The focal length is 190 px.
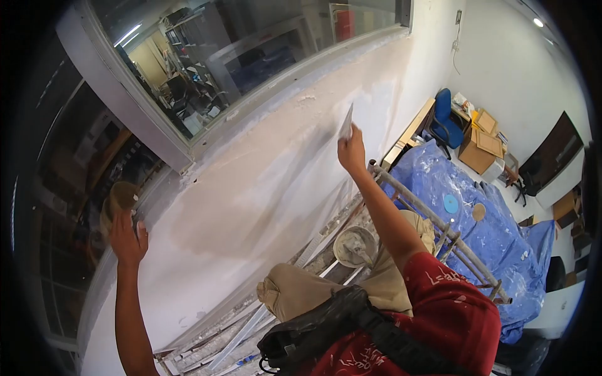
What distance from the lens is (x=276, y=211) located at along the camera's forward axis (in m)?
0.702

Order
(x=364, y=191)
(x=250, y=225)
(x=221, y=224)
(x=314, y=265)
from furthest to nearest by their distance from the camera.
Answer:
(x=314, y=265)
(x=250, y=225)
(x=221, y=224)
(x=364, y=191)

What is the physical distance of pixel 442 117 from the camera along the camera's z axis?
2.232 metres

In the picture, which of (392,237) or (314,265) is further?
(314,265)

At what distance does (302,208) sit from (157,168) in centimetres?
65.2

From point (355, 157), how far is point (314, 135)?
0.550ft

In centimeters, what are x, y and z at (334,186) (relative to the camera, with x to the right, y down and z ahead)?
(16.5, -1.9, 100.8)

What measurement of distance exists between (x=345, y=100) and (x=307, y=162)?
252mm

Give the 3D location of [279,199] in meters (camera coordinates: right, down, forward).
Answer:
(-0.080, 0.032, 0.661)

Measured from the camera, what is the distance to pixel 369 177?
46.3 cm

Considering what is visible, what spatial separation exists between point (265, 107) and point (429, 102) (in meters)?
2.525

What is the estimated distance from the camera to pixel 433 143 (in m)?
1.483

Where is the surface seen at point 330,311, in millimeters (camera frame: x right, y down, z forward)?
(51, 222, 300)

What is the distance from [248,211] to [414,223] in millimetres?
517

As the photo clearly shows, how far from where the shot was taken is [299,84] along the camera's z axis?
0.396 m

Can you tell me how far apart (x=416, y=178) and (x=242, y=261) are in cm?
126.2

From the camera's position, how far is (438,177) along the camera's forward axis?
1.310 m

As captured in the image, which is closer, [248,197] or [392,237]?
[392,237]

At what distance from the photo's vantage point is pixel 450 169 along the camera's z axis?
4.567 feet

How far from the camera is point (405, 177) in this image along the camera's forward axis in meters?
1.293

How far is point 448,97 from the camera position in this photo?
2.265m

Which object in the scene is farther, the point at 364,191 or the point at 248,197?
the point at 248,197

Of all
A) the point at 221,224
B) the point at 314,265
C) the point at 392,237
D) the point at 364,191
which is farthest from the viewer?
the point at 314,265
